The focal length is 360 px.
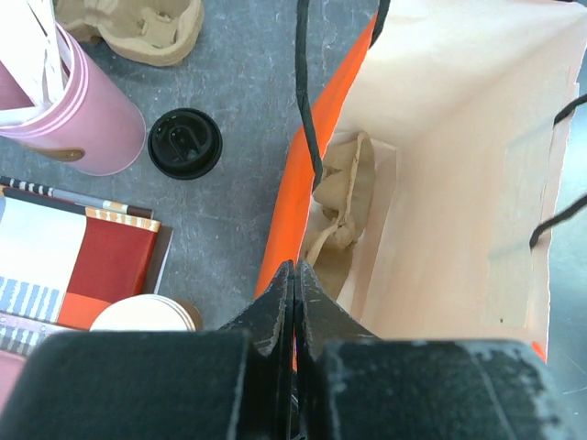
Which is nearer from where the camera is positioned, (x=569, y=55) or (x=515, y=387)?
(x=515, y=387)

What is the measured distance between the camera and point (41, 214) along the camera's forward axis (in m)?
0.418

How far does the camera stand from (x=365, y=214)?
1.308 feet

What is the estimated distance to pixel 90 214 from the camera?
0.416 metres

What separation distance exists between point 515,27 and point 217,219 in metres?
0.337

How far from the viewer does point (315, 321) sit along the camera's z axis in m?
0.086

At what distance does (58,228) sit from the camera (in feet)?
1.371

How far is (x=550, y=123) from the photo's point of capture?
210 millimetres

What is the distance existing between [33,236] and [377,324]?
1.315 ft

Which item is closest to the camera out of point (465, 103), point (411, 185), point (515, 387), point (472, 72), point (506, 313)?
point (515, 387)

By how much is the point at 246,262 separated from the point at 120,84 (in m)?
0.275

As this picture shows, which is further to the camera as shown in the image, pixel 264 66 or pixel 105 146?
pixel 264 66

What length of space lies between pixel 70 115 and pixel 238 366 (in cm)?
34.8

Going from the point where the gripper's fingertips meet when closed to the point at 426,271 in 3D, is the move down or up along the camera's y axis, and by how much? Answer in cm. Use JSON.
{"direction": "down", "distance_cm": 2.3}

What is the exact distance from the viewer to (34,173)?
0.430m

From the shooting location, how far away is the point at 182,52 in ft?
1.329

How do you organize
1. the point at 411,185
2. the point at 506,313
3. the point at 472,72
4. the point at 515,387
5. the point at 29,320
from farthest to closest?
1. the point at 29,320
2. the point at 411,185
3. the point at 472,72
4. the point at 506,313
5. the point at 515,387

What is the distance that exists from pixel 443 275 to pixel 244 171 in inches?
10.49

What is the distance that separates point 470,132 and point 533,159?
7.6 centimetres

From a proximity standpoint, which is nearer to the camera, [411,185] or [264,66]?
[411,185]

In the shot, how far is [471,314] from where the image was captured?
0.746 ft

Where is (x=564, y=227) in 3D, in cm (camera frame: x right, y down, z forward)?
(33.8, 0.8, 45.2)

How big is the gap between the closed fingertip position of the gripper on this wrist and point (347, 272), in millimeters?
246

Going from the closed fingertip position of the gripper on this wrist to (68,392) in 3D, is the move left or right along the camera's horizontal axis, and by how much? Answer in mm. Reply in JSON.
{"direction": "left", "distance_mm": 18}

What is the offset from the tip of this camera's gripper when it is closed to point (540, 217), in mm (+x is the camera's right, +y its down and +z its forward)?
(136, -21, 48)

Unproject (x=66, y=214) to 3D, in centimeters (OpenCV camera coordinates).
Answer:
(-27.3, -0.7, 41.9)

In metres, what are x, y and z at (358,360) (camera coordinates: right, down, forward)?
(0.005, 0.013, 0.032)
